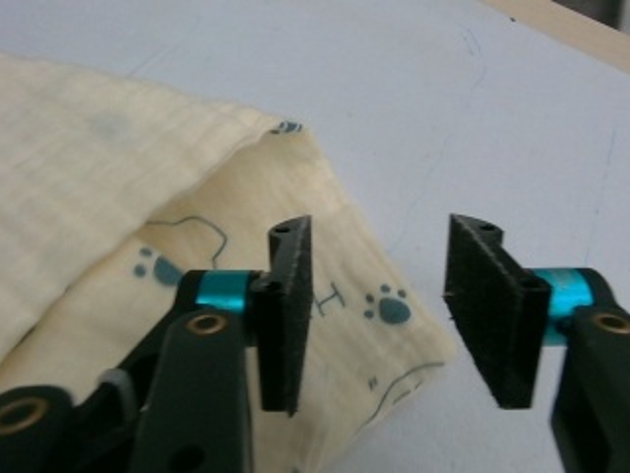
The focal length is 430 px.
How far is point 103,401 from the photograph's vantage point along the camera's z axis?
6.0 cm

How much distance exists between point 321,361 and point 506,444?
0.213 ft

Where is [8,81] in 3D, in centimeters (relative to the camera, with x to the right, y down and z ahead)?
(-12.4, -6.3, 17.9)

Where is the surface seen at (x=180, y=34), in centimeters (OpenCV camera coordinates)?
(-6.5, -9.7, 20.8)

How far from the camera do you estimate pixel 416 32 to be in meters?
0.228

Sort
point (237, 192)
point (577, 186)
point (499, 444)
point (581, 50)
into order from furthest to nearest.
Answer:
point (581, 50)
point (577, 186)
point (237, 192)
point (499, 444)

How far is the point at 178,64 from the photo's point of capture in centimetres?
19.9

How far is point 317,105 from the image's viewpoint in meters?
0.195

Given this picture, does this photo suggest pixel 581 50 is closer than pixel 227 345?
No

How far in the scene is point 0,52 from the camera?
0.620ft

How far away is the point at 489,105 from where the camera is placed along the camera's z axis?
207mm

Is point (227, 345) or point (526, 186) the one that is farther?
point (526, 186)

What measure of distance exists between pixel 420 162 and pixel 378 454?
11.6cm

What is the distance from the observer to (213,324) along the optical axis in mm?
69

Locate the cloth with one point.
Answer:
[67, 198]

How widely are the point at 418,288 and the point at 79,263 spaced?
0.377 ft

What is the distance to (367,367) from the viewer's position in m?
0.142

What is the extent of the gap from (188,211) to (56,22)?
125 millimetres
